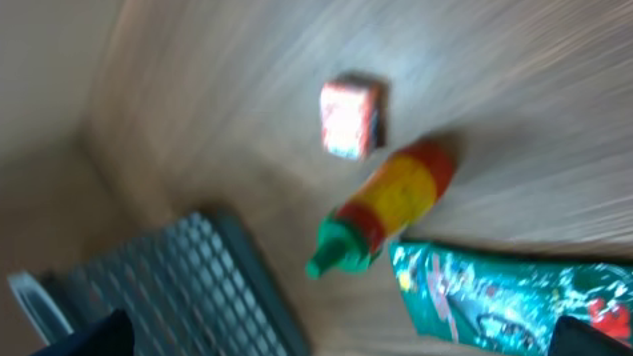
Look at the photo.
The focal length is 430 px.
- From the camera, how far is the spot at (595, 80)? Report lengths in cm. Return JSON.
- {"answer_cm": 29.8}
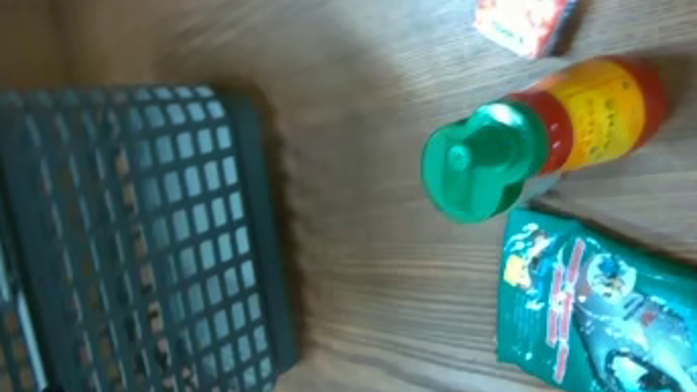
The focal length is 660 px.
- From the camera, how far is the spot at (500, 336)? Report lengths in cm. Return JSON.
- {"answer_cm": 51.0}
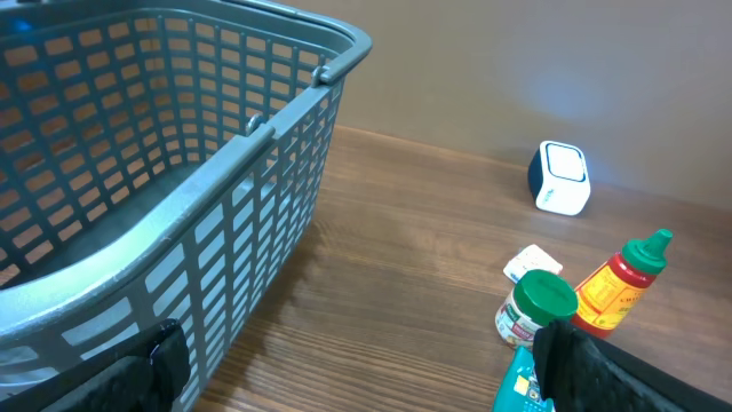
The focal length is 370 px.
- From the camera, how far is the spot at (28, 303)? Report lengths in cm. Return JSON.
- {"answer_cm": 11.6}
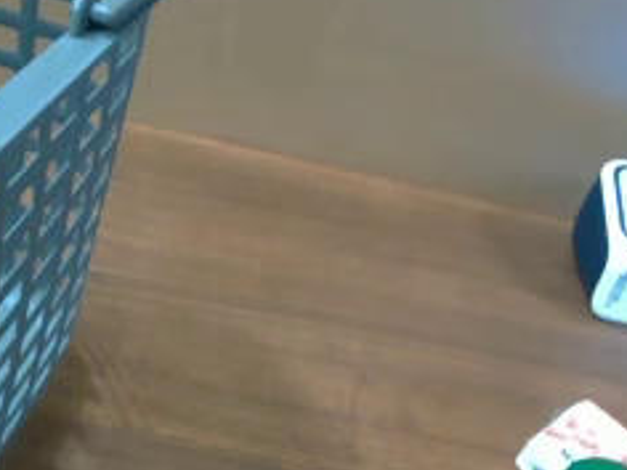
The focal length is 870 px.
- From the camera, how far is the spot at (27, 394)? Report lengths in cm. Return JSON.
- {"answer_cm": 43.0}
